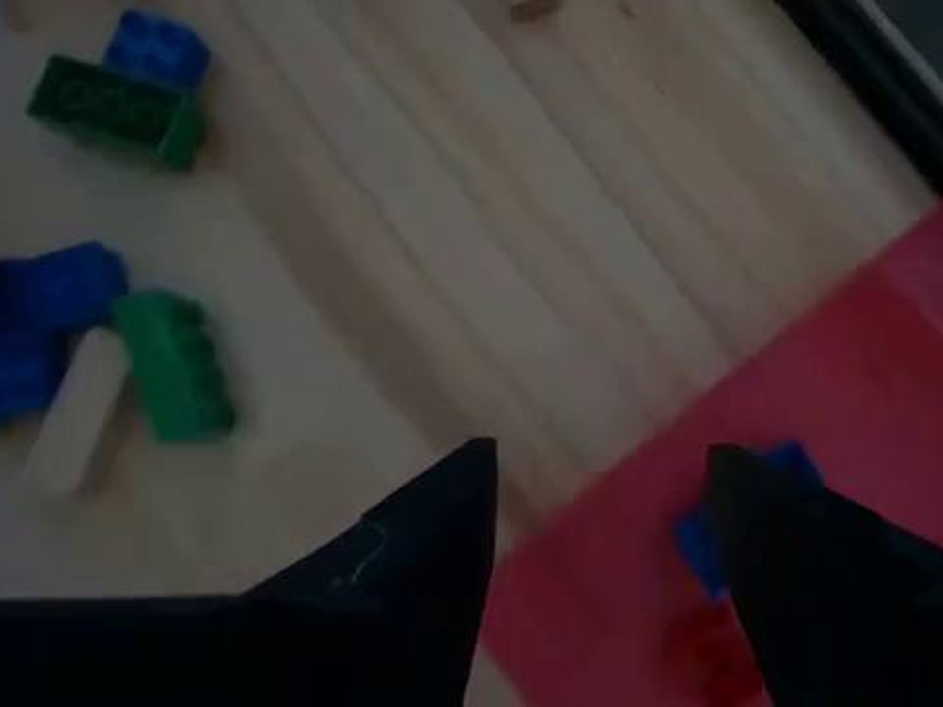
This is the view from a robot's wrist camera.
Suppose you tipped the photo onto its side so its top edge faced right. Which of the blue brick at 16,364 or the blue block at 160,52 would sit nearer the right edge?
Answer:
The blue block
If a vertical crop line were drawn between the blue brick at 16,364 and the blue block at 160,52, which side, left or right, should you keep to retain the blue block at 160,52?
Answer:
Right
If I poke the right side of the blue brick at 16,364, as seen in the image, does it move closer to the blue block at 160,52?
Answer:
No
